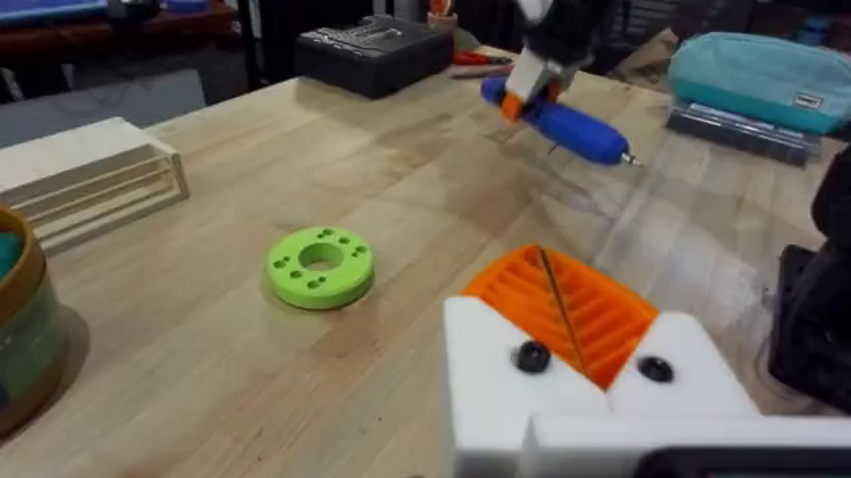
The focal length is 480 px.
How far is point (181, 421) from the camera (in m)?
0.303
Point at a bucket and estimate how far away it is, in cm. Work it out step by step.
Location: (31, 329)
Endpoints: (32, 231), (32, 414)
Size in pixels = 414 − 231 = 183 px
Actual size ≈ 11.1 cm
Depth = focal length × actual size ÷ size in pixels = 480 × 11.1 ÷ 183 = 29.1 cm
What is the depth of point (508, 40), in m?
1.604
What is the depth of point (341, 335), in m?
0.369
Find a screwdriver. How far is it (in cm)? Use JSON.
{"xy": [580, 133], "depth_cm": 51.3}
